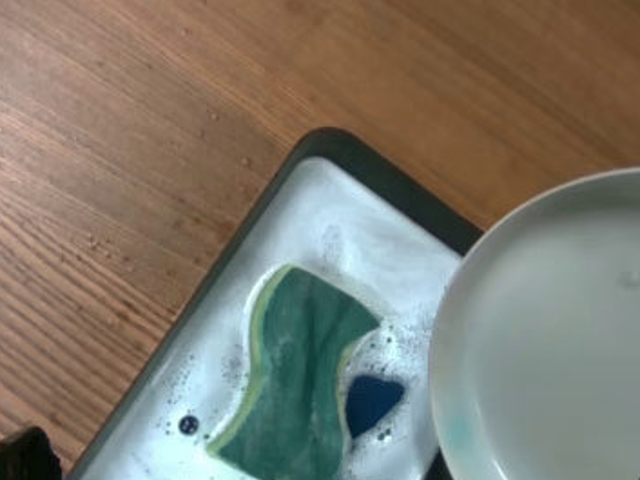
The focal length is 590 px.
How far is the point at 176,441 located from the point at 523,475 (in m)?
0.182

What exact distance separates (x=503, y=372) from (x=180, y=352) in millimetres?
179

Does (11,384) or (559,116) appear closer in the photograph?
(11,384)

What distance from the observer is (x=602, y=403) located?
225 millimetres

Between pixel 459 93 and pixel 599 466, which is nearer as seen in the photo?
pixel 599 466

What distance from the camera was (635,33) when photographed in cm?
47.2

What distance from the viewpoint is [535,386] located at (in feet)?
0.779

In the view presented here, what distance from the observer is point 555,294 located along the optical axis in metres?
0.222

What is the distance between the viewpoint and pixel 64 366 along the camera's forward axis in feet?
1.050

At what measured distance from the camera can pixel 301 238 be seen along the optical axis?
1.189 ft

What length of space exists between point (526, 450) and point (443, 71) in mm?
271

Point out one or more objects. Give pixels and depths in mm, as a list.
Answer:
- green sponge [298,375]: 322 mm
- pale teal tray [164,466]: 320 mm

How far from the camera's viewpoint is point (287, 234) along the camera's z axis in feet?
1.183

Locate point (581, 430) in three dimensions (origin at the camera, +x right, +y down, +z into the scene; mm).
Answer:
(107, 78, 232)

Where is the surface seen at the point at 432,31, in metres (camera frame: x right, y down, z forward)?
(0.081, -0.149, 0.420)

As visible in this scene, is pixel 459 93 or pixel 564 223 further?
pixel 459 93

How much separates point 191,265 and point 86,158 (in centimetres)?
8.4

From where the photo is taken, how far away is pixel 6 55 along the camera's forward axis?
340 millimetres
